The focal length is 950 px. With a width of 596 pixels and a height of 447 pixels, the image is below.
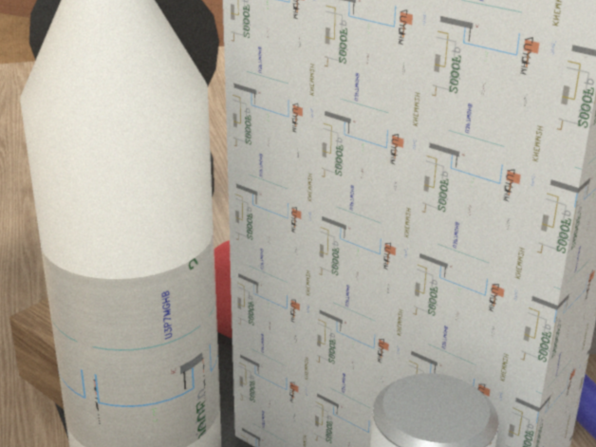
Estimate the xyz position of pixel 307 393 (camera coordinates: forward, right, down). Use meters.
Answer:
(0.524, 0.005, 0.093)

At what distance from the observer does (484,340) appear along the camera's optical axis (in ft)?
1.42

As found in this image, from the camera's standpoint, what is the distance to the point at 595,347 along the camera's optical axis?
0.66 m

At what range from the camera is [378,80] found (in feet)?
1.35

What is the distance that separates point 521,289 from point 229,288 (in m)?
0.26

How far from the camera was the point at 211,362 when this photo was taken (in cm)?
51.3

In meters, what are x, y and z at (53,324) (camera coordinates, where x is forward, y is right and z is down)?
(0.493, -0.127, 0.052)

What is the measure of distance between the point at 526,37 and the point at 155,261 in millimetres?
199

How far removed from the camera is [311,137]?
44.8cm

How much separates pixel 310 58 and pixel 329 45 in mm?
13

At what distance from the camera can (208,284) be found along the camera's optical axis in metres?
0.49

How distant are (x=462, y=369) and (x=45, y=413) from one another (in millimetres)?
286

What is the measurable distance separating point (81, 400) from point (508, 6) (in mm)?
294

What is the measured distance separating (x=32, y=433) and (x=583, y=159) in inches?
14.96

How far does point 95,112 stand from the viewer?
41.3 centimetres

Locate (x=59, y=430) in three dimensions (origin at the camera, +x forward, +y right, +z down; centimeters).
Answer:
(58.6, -14.8, 12.8)

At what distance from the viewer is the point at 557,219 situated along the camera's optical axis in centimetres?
38.4

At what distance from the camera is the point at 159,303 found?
1.522 feet
